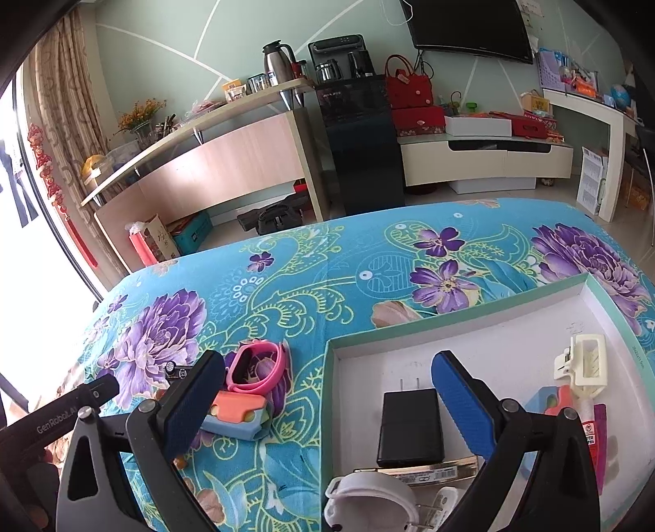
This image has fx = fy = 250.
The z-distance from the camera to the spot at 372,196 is 120.3 cm.
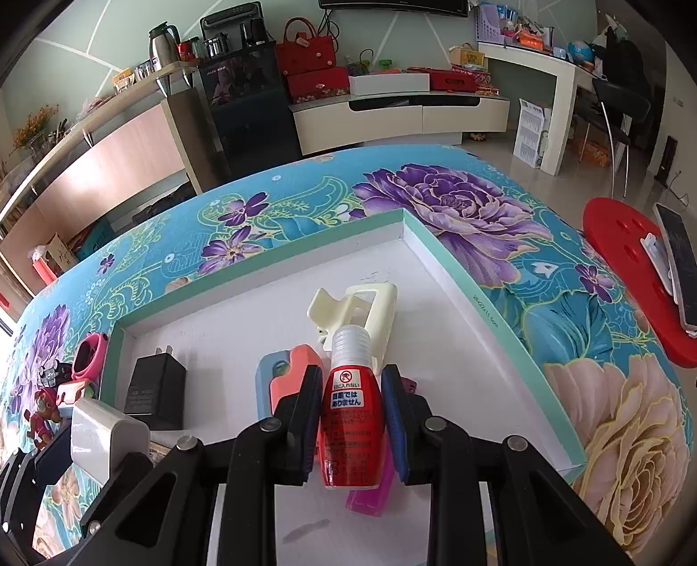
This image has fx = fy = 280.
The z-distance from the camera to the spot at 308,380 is 10.4 cm.
